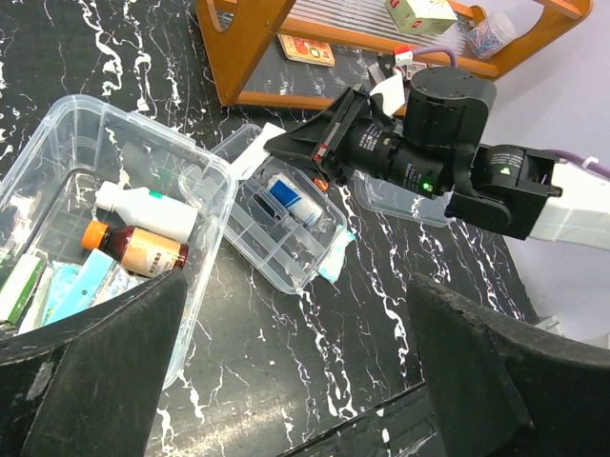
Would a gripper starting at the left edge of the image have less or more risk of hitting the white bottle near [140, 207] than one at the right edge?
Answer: more
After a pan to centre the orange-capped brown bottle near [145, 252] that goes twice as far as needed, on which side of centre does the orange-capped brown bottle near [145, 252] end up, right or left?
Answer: right
